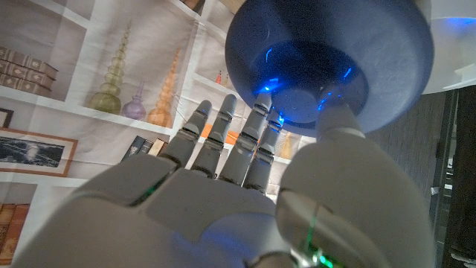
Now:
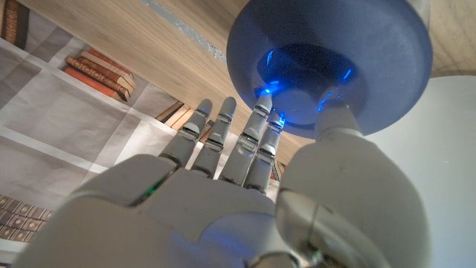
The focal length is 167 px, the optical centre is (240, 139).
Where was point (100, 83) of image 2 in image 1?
out of view
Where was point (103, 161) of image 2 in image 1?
[76, 8]
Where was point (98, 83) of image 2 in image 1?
out of view
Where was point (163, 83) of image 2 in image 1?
out of view
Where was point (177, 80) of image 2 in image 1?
out of view
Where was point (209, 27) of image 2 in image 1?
out of view
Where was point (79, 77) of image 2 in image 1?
out of view
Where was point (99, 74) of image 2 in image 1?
out of view
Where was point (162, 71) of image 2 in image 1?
out of view
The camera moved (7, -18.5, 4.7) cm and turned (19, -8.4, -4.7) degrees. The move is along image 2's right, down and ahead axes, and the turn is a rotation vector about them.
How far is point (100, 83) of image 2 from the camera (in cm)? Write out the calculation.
Match in image 1: out of view, so can't triangulate
Estimated depth ≈ 42.3 cm
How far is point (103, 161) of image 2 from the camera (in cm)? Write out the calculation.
Match in image 1: (76, 8)
Lens distortion: small, but non-square pixels can throw off triangulation
Estimated depth ≈ 39.5 cm
